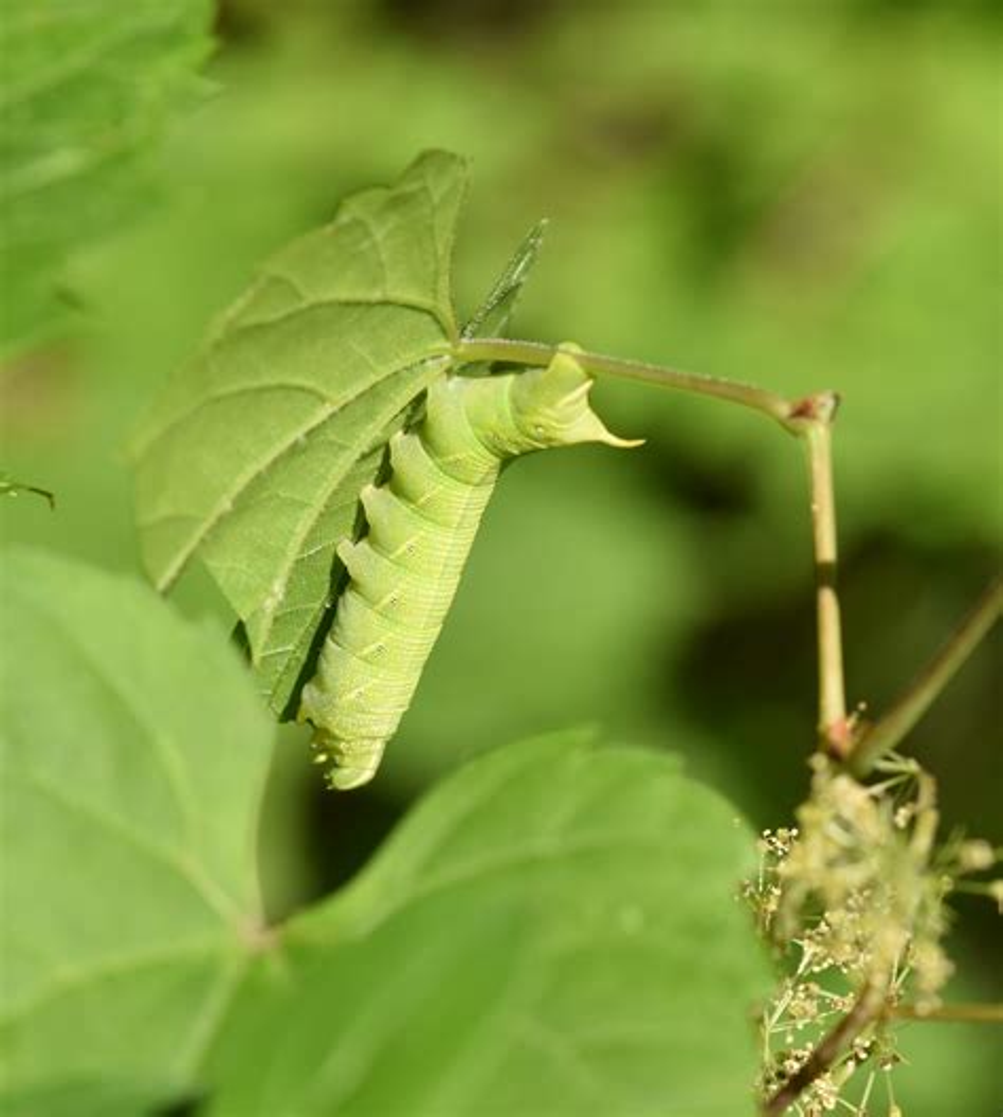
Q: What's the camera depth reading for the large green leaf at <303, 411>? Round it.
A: 32 cm
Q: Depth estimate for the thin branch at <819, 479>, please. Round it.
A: 30 cm
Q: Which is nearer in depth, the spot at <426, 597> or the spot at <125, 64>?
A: the spot at <125, 64>
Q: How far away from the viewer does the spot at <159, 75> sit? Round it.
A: 31 cm
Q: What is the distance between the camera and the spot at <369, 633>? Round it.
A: 35 cm
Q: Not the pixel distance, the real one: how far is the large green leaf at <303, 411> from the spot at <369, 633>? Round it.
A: 4 cm
